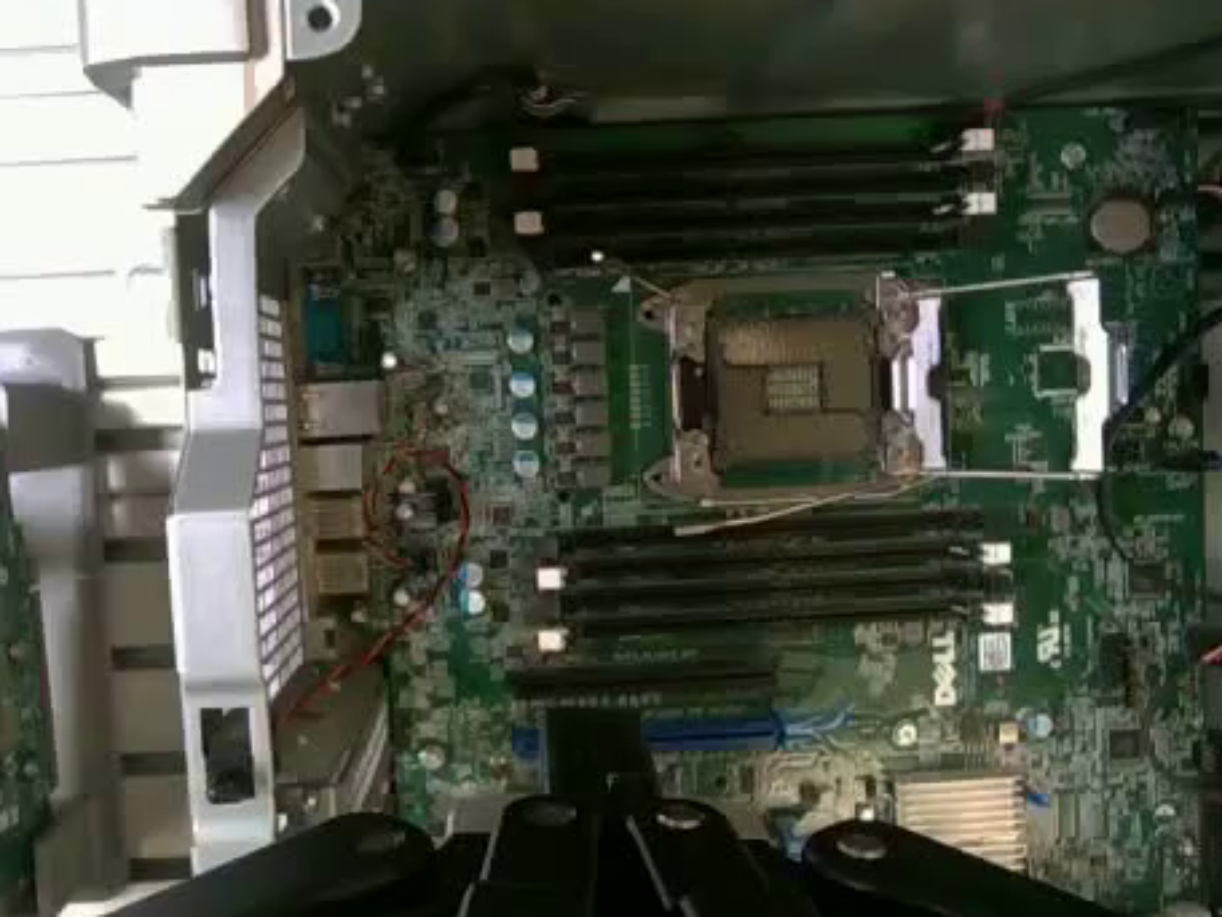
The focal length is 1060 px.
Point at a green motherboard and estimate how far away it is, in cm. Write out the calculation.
Position in the image: (853, 623)
Opposite edges: (335, 529), (1201, 510)
Apparent size = √((1201 − 335)² + (529 − 510)²) = 866 px
Physical size ≈ 29.3 cm
Depth = focal length × physical size / apparent size = 1060 × 29.3 / 866 = 35.9 cm
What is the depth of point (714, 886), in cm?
9.7
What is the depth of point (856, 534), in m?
0.356
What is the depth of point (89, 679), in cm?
37.7
